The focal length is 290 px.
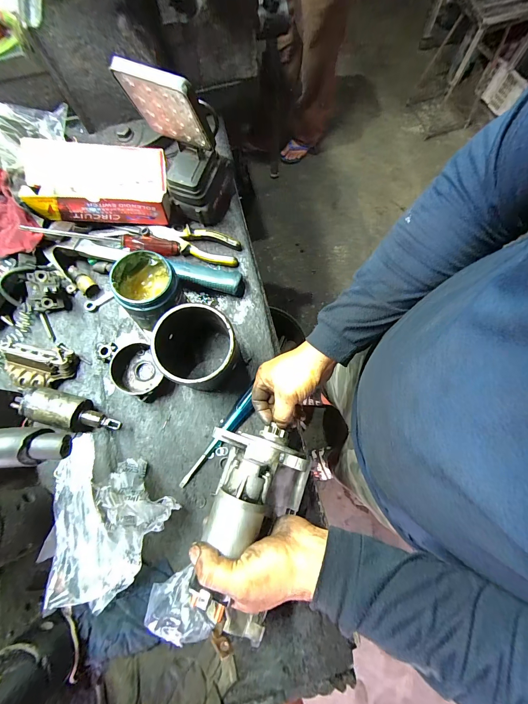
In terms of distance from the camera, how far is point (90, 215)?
1.618ft

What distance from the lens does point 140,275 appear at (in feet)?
1.52

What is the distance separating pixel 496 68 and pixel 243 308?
1.87 m

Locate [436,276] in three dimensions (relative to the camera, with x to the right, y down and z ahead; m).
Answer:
(0.187, -0.081, 0.317)

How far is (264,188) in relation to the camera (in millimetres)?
1470

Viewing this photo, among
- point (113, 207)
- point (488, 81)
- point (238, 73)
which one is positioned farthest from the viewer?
point (488, 81)

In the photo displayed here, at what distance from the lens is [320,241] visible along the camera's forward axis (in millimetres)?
1446

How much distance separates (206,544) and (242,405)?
200 millimetres

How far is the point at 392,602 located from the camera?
0.24 m

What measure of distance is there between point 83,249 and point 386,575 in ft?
1.98

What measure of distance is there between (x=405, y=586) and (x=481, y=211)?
34.0 cm

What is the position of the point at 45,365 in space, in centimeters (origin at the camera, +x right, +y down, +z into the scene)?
(-33.8, 2.1, 45.7)

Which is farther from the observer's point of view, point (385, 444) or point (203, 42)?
point (203, 42)

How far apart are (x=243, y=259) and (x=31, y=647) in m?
0.58

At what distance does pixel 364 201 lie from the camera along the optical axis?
1.49 meters

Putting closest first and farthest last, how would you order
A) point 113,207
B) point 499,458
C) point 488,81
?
point 499,458 < point 113,207 < point 488,81

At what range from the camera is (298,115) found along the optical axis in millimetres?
1459

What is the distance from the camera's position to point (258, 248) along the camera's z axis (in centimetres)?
143.0

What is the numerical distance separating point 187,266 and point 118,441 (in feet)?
1.00

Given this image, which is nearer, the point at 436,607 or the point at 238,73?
the point at 436,607

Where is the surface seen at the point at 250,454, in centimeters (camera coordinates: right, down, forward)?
(-1.6, 12.3, 35.3)

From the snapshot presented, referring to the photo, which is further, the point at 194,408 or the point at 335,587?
the point at 194,408

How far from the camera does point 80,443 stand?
41.8 centimetres
